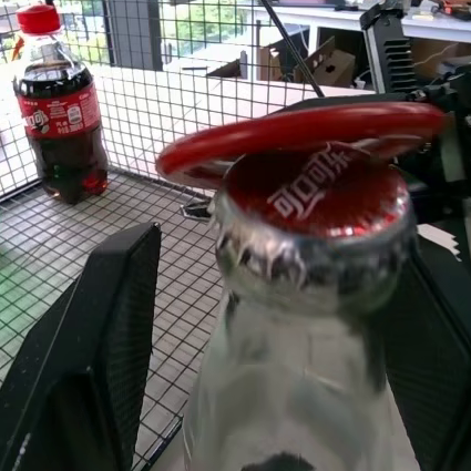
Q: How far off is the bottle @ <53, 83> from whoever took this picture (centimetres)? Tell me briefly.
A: Relative to the camera, the bottle @ <53, 83> sits at a depth of 32.0 cm.
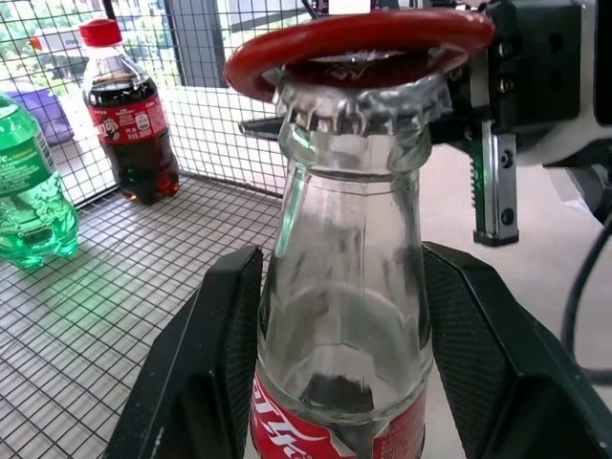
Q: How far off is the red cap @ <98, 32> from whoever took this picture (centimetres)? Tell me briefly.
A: Relative to the camera, the red cap @ <98, 32> sits at a depth of 28.9 cm.
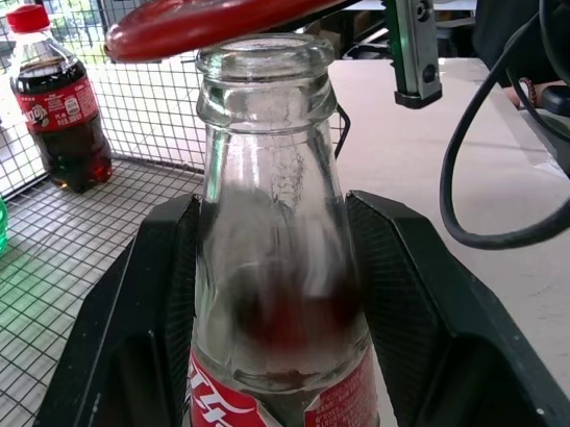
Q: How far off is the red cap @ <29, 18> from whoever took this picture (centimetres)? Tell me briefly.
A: Relative to the camera, the red cap @ <29, 18> sits at a depth of 30.4 cm.
